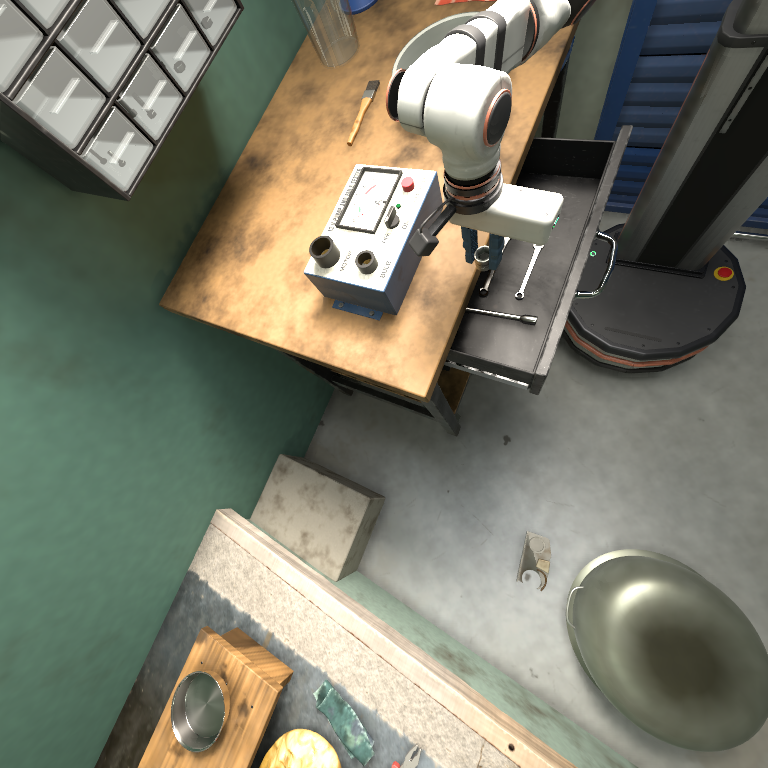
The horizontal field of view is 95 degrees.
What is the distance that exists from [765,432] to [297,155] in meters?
1.596

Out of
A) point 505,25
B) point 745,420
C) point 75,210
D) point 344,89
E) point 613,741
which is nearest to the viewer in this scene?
point 505,25

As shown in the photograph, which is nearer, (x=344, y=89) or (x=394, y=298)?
(x=394, y=298)

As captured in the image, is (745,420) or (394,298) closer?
(394,298)

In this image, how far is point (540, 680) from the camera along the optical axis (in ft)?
3.654

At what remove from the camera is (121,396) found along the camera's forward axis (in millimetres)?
782

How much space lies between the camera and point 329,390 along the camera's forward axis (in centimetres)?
158.4

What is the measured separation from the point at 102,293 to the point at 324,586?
3.009 ft

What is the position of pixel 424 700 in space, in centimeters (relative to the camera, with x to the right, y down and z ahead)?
(9.9, 77.0, 85.6)

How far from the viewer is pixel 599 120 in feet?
3.830

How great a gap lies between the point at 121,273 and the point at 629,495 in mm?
1551

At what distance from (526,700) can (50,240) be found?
5.295 ft

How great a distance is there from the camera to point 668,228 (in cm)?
97.5

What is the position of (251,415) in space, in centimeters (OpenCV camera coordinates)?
(-44.4, 10.5, 117.8)

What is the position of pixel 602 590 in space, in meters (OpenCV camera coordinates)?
(0.626, 0.591, 1.008)

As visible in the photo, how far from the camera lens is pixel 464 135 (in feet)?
1.076

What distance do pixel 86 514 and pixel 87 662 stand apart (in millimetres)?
457

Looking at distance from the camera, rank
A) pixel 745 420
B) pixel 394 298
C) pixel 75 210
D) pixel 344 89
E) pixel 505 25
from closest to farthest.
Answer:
pixel 505 25 → pixel 394 298 → pixel 75 210 → pixel 344 89 → pixel 745 420

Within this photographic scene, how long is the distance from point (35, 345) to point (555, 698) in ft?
5.318

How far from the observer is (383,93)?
0.764 meters

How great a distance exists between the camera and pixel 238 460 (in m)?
1.190

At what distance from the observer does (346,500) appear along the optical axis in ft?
4.113

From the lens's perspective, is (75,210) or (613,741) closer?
(75,210)
